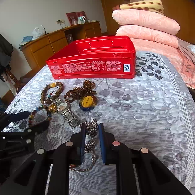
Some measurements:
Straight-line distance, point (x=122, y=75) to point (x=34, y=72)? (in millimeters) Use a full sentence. Measured point to point, point (x=122, y=75) and point (x=34, y=72) are 1976 millimeters apart.
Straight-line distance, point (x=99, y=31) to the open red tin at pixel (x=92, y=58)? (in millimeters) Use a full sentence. Measured point to point, point (x=99, y=31) and the open red tin at pixel (x=92, y=58) are 2864 millimeters apart.
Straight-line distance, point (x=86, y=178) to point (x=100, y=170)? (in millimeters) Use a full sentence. Measured point to point, point (x=86, y=178) and point (x=100, y=170) are 23 millimeters apart.
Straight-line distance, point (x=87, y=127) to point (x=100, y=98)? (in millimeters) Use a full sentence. Measured point to point, point (x=87, y=127) and point (x=100, y=98) are 71 millimeters apart.
